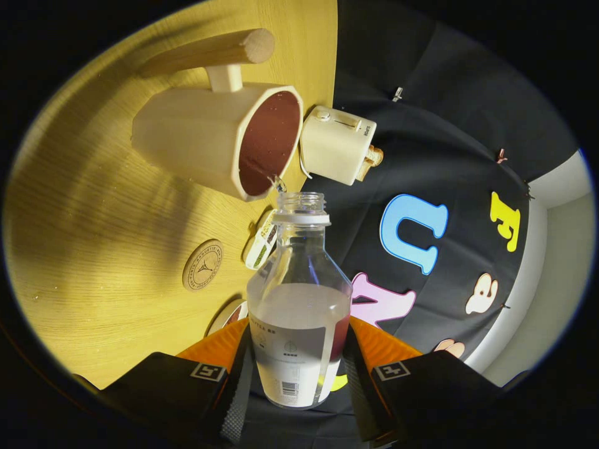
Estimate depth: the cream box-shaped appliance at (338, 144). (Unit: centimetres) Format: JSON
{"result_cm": 40.2}
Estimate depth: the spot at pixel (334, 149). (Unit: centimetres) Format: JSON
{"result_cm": 41.8}
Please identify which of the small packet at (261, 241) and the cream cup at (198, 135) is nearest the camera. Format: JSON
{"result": "cream cup"}
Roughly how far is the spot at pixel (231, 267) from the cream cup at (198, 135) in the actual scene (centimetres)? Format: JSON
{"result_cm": 29.7}
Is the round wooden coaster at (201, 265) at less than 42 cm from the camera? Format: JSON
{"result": true}
